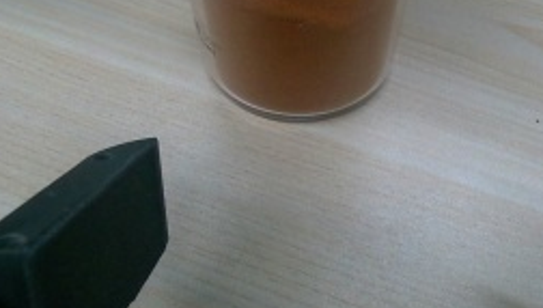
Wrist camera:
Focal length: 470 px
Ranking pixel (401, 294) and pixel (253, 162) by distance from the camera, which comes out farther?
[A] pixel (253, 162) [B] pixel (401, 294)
A

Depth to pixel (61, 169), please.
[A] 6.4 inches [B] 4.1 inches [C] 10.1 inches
A

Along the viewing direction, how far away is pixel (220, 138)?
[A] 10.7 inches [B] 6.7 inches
B

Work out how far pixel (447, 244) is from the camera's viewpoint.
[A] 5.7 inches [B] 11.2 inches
A

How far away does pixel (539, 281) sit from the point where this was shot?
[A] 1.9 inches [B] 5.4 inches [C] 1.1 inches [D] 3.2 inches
B

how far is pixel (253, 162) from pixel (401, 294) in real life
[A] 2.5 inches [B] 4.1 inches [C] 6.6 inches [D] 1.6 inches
A

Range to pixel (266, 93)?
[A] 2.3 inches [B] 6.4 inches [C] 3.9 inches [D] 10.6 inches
B

